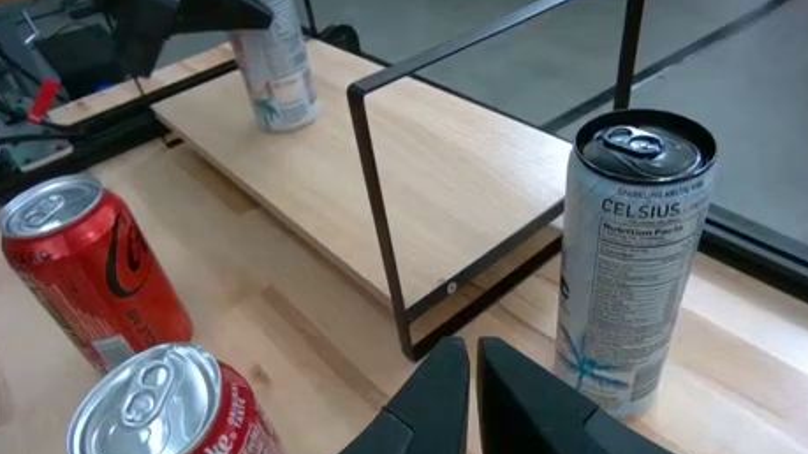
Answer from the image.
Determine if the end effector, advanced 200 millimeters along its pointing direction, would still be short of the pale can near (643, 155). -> no
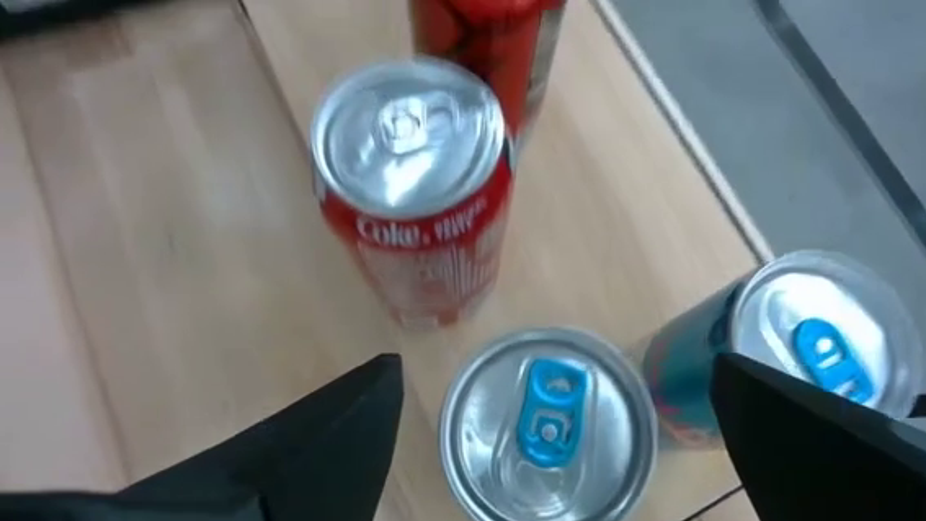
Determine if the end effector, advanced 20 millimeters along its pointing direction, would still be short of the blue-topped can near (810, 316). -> yes
